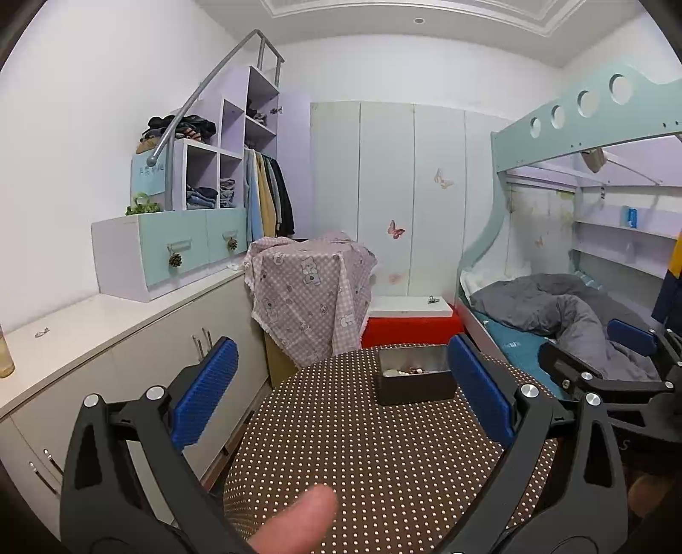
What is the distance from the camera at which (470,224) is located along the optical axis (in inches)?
69.18

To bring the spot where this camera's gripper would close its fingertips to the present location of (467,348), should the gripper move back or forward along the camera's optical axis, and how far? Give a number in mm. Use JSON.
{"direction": "back", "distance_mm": 34}

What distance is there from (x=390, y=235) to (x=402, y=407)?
1.54 meters

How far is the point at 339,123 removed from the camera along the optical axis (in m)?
1.73

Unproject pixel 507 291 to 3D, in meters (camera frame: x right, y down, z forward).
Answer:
(1.059, 0.176, 1.446)

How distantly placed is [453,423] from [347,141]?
1.82 m

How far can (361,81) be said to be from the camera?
1.64 metres

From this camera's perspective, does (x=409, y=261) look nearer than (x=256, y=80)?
No

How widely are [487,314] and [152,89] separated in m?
2.26

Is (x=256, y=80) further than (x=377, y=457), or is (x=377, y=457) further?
(x=256, y=80)

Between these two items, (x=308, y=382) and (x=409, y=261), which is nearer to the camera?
(x=308, y=382)

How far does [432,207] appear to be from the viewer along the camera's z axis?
177.3 centimetres

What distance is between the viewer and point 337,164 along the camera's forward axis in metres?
1.79

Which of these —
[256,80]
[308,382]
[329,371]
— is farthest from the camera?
[256,80]

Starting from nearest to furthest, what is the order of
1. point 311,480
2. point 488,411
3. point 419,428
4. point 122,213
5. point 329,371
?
point 488,411 → point 311,480 → point 419,428 → point 329,371 → point 122,213

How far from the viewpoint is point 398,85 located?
1620mm

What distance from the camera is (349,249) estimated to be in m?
1.39

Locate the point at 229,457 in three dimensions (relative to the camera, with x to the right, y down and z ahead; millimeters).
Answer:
(-514, 882, 875)

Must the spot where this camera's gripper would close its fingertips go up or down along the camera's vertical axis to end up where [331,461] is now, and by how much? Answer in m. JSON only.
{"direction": "down", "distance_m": 0.237}

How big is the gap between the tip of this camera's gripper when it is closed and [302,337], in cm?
118.0

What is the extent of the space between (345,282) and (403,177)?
100.0cm

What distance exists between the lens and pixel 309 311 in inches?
48.34

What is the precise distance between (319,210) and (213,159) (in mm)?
930

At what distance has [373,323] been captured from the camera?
1.62 meters

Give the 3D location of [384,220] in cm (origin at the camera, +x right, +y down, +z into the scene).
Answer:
(29.6, -31.0, 183.8)

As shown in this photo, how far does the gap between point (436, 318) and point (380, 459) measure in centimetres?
141.0

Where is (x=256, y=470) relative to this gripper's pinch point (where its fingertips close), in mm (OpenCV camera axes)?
(-115, 244, 128)
